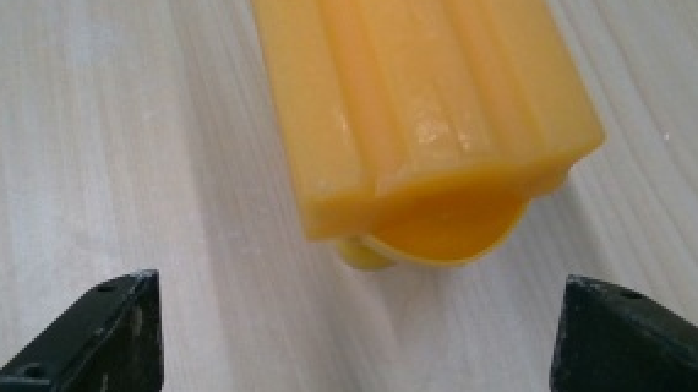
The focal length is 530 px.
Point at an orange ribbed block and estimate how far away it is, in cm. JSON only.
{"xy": [442, 126], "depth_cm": 12.0}
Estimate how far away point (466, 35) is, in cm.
12.9
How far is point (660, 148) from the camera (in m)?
0.214
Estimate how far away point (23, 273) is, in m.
0.202
